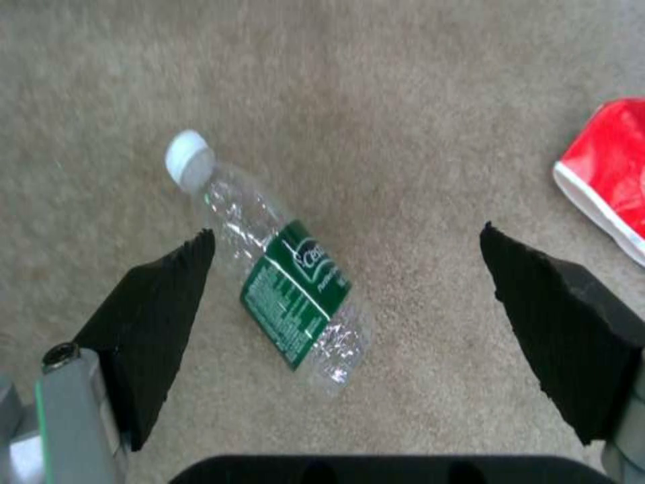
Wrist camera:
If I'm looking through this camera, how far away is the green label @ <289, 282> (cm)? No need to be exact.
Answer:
I'd say 20 centimeters.
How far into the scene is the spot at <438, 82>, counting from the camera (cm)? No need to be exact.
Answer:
It's 32 centimeters away.
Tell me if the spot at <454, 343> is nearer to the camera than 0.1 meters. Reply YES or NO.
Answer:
NO
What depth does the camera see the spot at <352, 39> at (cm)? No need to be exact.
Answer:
32 centimeters.
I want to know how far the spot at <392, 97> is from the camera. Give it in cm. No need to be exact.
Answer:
Roughly 31 centimeters.
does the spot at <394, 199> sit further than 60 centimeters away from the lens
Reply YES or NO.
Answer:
NO
